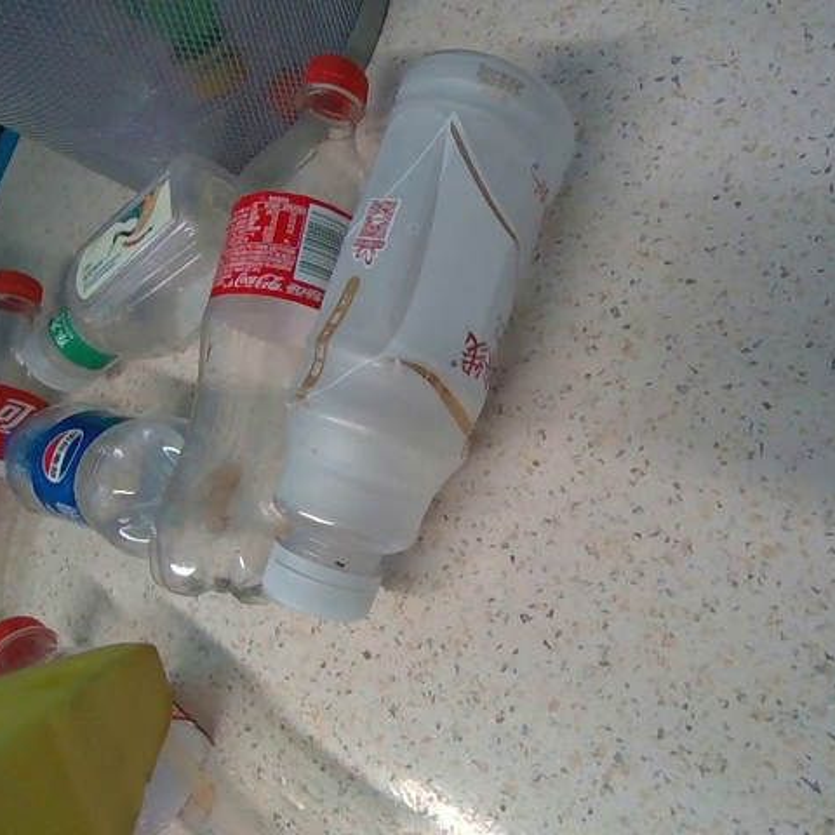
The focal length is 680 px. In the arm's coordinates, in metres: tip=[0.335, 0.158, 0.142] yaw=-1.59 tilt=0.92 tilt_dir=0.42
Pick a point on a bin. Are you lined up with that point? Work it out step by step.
Bin: at (141, 70)
Where the gripper would land, going straight down: (717, 669)
Gap right in the image ≈ -0.195 m
Gap up in the image ≈ 0.245 m
Image right, in the arm's axes = (cos(yaw), sin(yaw)) = (cos(-1.59), sin(-1.59)) = (-0.019, -1.000)
Image up, in the arm's axes = (-sin(yaw), cos(yaw)) = (1.000, -0.019)
Move = gap right × image right + gap up × image up = -0.195 × (-0.019, -1.000) + 0.245 × (1.000, -0.019) = (0.249, 0.190) m
New position = tip + move = (0.335, 0.158) + (0.249, 0.190) = (0.584, 0.348) m
Length of the move = √(0.249² + 0.190²) = 0.313 m
Lined up (within 0.02 m)? 0.313 ≥ 0.02, so no
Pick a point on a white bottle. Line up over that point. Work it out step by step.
White bottle: at (414, 350)
Where the gripper would land, going straight down: (717, 669)
Gap right in the image ≈ -0.072 m
Gap up in the image ≈ 0.098 m
Image right, in the arm's axes = (cos(yaw), sin(yaw)) = (cos(-1.59), sin(-1.59)) = (-0.019, -1.000)
Image up, in the arm's axes = (-sin(yaw), cos(yaw)) = (1.000, -0.019)
Move = gap right × image right + gap up × image up = -0.072 × (-0.019, -1.000) + 0.098 × (1.000, -0.019) = (0.099, 0.070) m
New position = tip + move = (0.335, 0.158) + (0.099, 0.070) = (0.434, 0.228) m
Length of the move = √(0.099² + 0.070²) = 0.121 m
Already lined up (within 0.02 m)? 0.121 ≥ 0.02, so no
